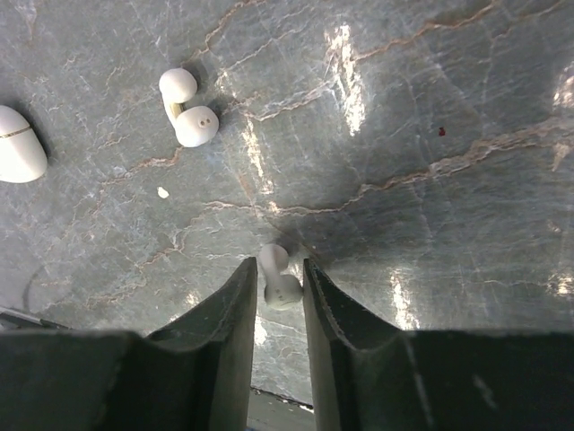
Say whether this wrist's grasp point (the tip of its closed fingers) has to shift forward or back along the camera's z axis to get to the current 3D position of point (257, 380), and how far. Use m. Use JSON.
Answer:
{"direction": "forward", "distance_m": 0.083}

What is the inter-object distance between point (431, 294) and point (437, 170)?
0.164 ft

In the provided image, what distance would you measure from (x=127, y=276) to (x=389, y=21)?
226 mm

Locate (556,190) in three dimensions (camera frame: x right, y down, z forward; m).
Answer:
(0.072, -0.007, 0.092)

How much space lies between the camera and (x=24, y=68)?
176 mm

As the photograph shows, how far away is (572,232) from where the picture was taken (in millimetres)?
95

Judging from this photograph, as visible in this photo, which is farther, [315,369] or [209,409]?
[315,369]

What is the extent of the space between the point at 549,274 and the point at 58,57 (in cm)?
21.2

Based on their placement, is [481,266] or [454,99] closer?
[454,99]

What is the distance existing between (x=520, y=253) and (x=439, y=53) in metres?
0.064

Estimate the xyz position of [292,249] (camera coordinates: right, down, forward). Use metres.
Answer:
(0.003, 0.014, 0.151)

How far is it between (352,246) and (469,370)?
103mm

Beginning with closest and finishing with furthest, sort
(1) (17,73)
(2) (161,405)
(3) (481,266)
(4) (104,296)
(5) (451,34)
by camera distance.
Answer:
1. (2) (161,405)
2. (5) (451,34)
3. (3) (481,266)
4. (1) (17,73)
5. (4) (104,296)

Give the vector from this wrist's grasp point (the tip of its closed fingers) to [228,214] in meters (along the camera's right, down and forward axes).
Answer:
(-0.024, -0.022, 0.011)

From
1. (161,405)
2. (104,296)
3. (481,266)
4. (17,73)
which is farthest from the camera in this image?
(104,296)

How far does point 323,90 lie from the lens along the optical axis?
108 mm

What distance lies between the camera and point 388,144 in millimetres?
107

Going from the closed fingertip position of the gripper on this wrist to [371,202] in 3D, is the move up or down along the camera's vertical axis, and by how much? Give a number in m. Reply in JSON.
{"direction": "up", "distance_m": 0.025}

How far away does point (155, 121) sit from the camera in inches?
5.94

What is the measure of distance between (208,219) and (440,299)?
10.6 cm

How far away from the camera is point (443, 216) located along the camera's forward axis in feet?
0.364

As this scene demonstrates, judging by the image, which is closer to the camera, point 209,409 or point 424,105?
point 209,409

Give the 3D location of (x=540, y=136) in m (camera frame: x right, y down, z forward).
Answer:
(0.064, -0.020, 0.087)

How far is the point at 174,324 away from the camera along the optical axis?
8.1 centimetres

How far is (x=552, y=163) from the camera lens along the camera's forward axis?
0.089 metres

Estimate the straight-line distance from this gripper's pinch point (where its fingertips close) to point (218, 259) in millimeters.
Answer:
46

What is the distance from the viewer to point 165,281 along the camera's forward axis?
0.222m
